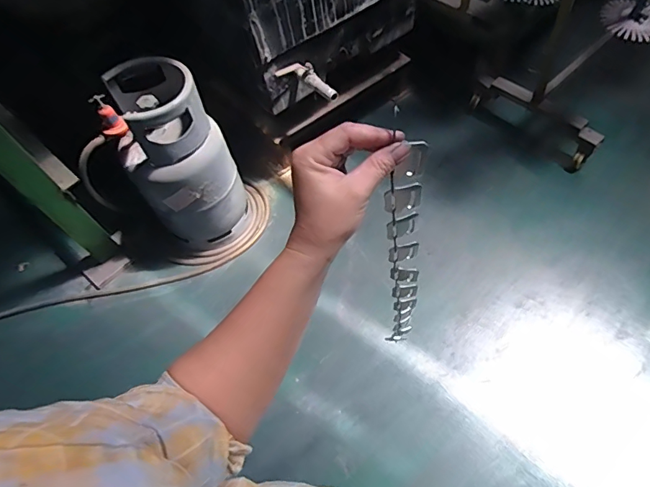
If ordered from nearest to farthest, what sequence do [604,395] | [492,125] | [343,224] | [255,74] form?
[343,224]
[604,395]
[255,74]
[492,125]

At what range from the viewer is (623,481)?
111.0 cm

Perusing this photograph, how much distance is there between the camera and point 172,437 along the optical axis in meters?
0.267

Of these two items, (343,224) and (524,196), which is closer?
(343,224)

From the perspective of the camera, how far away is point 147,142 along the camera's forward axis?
1.351 m

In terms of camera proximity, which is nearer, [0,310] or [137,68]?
[137,68]

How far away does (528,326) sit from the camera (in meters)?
1.340

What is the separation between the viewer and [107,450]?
0.703 ft

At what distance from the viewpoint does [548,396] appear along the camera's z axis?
1.248m

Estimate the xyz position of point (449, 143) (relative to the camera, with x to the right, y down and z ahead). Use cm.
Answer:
(50.0, -39.7, 176.5)

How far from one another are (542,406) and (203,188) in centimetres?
120.1

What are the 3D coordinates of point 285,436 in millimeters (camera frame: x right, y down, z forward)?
(-105, 533, 1234)

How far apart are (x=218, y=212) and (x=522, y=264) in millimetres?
1040

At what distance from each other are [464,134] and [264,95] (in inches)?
34.95

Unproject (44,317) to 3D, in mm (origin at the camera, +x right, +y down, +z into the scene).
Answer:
(-901, 247, 1579)

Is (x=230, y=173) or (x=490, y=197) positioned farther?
(x=490, y=197)

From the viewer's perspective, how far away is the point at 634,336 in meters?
1.264

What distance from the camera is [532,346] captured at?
1.317m

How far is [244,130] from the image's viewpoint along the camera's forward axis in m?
1.591

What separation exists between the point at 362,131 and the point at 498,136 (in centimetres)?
161.9

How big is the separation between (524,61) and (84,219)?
1729 millimetres

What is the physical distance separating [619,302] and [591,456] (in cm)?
48.3

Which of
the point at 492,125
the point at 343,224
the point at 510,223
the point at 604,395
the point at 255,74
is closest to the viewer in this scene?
the point at 343,224
